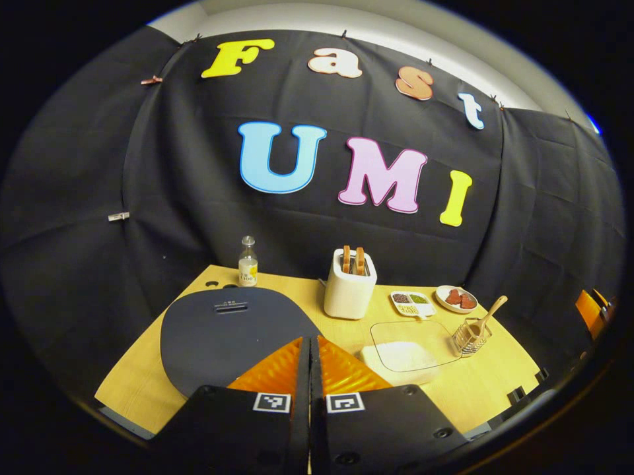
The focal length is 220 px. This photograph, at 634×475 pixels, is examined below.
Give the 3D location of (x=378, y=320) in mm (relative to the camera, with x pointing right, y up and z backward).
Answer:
(187, -284, -576)

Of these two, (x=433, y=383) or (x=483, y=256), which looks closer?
(x=433, y=383)

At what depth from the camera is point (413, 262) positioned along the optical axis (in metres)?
0.828

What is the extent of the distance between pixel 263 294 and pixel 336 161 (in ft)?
1.947

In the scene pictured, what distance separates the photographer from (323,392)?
0.076 m

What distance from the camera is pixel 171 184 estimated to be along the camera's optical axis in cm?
67.6

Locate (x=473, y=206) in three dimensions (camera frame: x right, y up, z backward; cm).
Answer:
(73.4, 16.9, -78.3)

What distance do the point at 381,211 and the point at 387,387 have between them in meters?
0.756

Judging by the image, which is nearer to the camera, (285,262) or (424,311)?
(424,311)

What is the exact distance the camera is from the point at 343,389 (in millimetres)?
79

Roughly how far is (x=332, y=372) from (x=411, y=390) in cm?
4.8

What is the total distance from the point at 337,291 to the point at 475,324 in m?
0.425

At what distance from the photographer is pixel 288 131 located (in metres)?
0.680

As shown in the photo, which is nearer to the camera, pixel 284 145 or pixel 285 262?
pixel 284 145

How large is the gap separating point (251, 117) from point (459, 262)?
1153mm

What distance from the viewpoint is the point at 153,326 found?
1.166 ft

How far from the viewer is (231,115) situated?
63.9 cm

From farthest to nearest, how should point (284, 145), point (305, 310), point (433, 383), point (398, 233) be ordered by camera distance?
point (398, 233) → point (284, 145) → point (305, 310) → point (433, 383)

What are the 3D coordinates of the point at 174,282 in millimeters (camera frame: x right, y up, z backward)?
(-631, -223, -757)

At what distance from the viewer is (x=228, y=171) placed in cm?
69.6

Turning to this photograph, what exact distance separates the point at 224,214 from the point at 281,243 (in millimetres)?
247

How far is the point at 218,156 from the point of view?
67.8 centimetres

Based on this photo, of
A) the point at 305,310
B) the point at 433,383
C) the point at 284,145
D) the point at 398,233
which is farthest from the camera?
the point at 398,233
